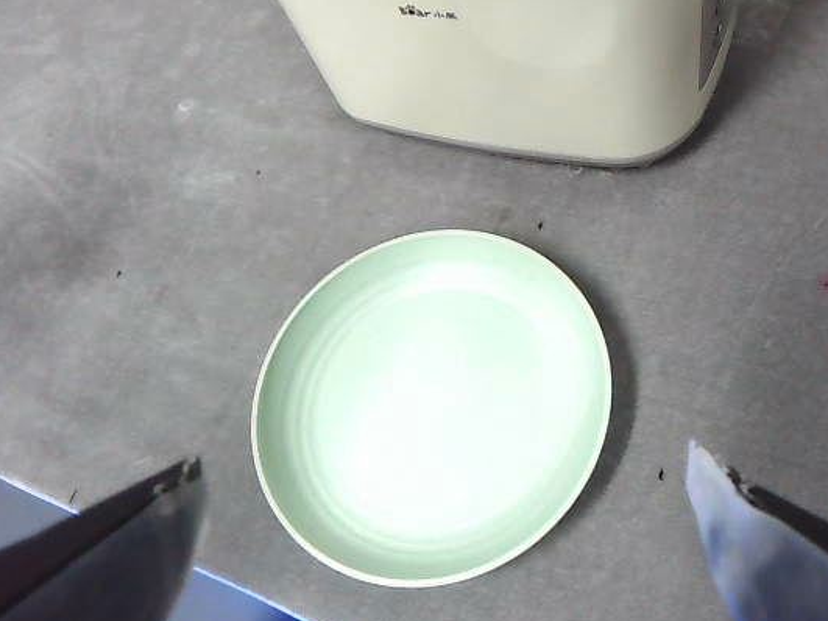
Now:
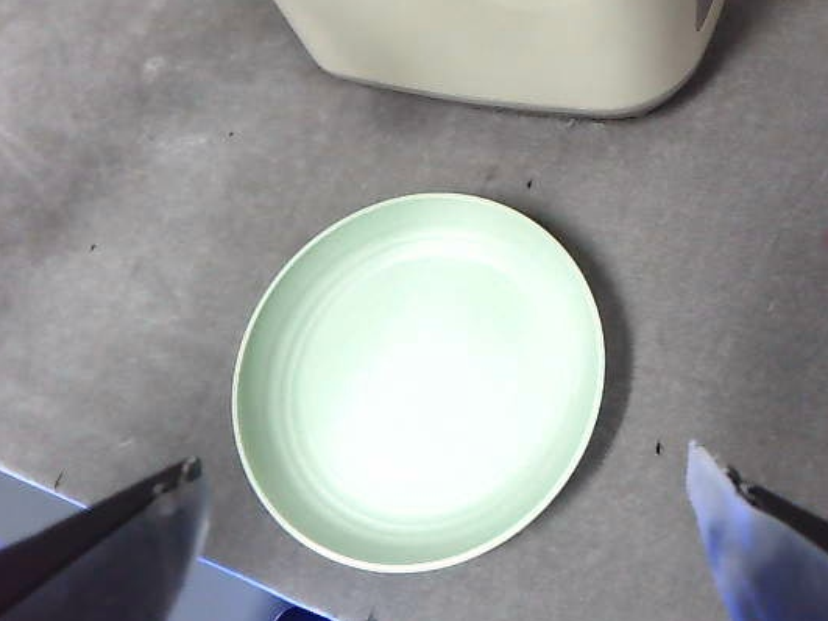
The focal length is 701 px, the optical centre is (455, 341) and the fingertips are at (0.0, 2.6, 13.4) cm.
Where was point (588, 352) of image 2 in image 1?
[595, 380]
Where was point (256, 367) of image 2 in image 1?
[275, 390]
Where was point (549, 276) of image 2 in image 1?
[559, 310]
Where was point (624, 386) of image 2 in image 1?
[629, 415]
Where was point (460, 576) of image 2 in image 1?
[468, 595]
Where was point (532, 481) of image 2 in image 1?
[539, 503]
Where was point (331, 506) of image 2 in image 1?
[343, 524]
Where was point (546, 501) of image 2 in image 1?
[552, 522]
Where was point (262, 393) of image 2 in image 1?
[280, 415]
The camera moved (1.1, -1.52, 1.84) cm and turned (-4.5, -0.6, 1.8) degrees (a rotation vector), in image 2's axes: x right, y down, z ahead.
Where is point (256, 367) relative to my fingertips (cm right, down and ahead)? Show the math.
Match in image 1: (275, 390)
Lens distortion: small
Corrected for the turn = (275, 390) rotated by (4.5, 0.6, -1.8) degrees = (284, 340)
Parallax in x = 284 - 256 = 28 px
Pixels from centre = 284 - 455 = -171 px
Depth = (focal length * move right - pixels from centre * move ahead) / parallax = (701 * 1.1 - (-171) * 1.84) / 28 = (771.1 - (-314.64)) / 28 = 1085.74 / 28 = 38.8 cm
Right of the camera = (x - centre x) * depth / focal length = (256 - 455) * 38.8 / 701 = -11.0 cm
Down from the camera = (y - centre y) * depth / focal length = (367 - 341) * 38.8 / 701 = 1.4 cm
Offset = (right, down, depth) - fingertips = (-11.0, 1.4, 38.8) - (0.0, 2.6, 13.4) = (-11.0, -1.2, 25.4) cm
Between the fingers? no
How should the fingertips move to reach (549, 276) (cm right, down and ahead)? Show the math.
Match in image 1: (559, 310)
Lens distortion: small
Corrected for the turn = (559, 310) rotated by (4.5, 0.6, -1.8) degrees = (565, 251)
Parallax in y = 251 - 276 = -25 px
Pixels from centre = 251 - 341 = -90 px
Depth = (focal length * move down - pixels from centre * move ahead) / parallax = (701 * (-1.52) - (-90) * 1.84) / (-25) = (-1065.52 - (-165.6)) / (-25) = -899.92 / (-25) = 36.0 cm
Right of the camera = (x - centre x) * depth / focal length = (549 - 455) * 36.0 / 701 = 4.8 cm
Down from the camera = (y - centre y) * depth / focal length = (276 - 341) * 36.0 / 701 = -3.3 cm
Offset = (right, down, depth) - fingertips = (4.8, -3.3, 36.0) - (0.0, 2.6, 13.4) = (4.8, -5.9, 22.6) cm
Between the fingers? no
